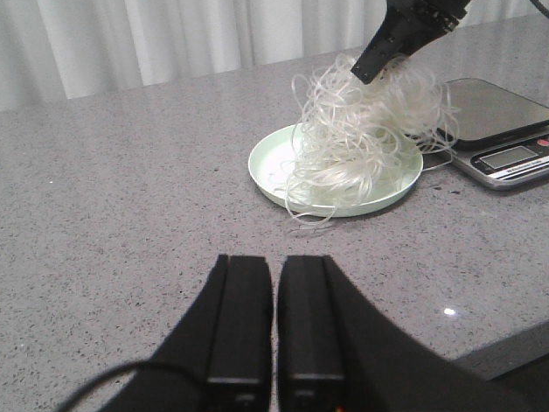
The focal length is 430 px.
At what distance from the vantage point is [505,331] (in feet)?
0.969

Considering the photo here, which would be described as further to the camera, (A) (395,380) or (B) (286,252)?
(B) (286,252)

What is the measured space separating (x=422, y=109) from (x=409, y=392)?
387 millimetres

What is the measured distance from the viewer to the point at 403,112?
0.405 m

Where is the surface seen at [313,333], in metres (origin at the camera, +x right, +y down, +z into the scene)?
(0.008, 0.025, 0.087)

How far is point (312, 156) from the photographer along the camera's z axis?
0.413 m

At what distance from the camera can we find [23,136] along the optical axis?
61.5cm

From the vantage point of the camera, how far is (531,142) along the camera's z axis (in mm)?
449

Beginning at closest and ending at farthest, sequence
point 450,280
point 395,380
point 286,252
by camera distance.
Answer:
point 395,380
point 450,280
point 286,252

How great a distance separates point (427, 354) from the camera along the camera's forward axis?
7.2cm

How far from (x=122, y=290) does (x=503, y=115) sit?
431 millimetres

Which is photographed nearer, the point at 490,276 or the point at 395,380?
the point at 395,380

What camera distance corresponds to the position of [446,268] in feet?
1.134

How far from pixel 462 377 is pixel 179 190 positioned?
0.424 m

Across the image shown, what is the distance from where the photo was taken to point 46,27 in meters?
0.660

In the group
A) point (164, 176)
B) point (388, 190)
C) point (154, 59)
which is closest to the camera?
point (388, 190)

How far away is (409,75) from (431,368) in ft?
1.200

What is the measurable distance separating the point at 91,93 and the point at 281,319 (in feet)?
2.475

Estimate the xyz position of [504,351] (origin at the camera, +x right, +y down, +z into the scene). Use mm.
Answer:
(155, 97, 295)

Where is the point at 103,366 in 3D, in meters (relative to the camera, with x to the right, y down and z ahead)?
(-0.115, 0.108, 0.297)

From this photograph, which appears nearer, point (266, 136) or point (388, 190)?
point (388, 190)

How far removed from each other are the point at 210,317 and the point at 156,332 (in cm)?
25.0

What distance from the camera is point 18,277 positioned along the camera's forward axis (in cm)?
37.5
